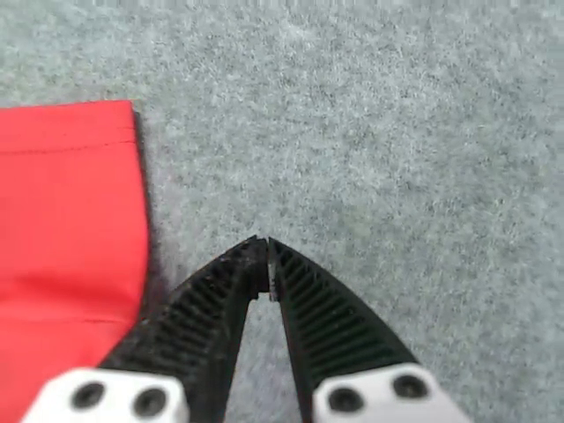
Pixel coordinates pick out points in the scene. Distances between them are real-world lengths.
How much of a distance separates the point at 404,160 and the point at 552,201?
7.6cm

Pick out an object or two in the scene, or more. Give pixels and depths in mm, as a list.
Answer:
- red shirt (71, 203): 163 mm

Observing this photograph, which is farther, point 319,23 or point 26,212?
point 319,23

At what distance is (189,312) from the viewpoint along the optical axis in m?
0.099

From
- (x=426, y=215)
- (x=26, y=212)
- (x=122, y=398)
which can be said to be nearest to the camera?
(x=122, y=398)

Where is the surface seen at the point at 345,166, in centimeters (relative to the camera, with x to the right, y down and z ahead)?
(3.0, -1.8, 17.9)

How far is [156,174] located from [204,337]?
9.5 cm

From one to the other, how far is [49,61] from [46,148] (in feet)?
0.126

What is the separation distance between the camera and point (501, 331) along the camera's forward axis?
18.1 cm

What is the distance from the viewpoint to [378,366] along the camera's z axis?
0.082m

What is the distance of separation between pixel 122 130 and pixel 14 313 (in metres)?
0.082

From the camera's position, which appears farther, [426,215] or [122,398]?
[426,215]

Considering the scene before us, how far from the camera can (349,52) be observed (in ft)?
0.609

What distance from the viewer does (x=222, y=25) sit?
0.180 m

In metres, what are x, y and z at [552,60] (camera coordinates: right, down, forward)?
(0.137, -0.072, 0.198)

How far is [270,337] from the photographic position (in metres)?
0.167

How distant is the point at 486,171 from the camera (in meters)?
0.187

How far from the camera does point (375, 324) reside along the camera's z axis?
3.69 inches
